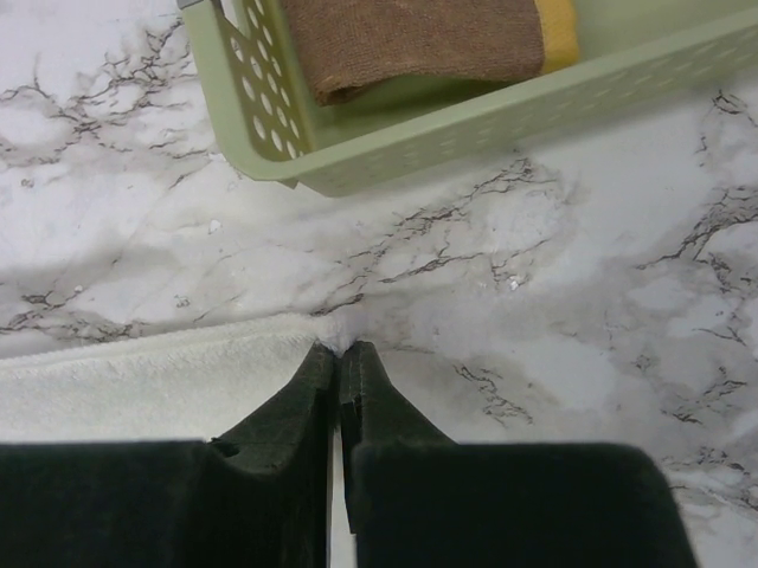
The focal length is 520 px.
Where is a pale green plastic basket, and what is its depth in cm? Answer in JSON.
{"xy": [659, 44], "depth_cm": 14.7}
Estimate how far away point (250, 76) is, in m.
0.184
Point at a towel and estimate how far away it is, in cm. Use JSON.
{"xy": [370, 42], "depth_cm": 18.1}
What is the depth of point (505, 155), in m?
0.233
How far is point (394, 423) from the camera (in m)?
0.086
